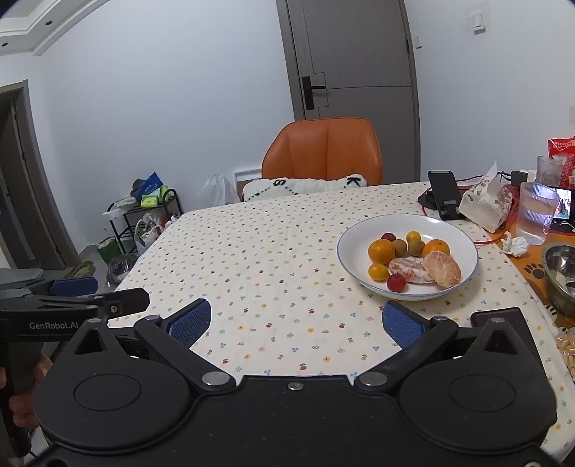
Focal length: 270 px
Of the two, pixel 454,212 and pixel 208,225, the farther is pixel 208,225.
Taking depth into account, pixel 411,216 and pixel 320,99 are 1.49 metres apart.
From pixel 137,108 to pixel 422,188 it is 2.03 metres.
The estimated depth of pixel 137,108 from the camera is 1.63 metres.
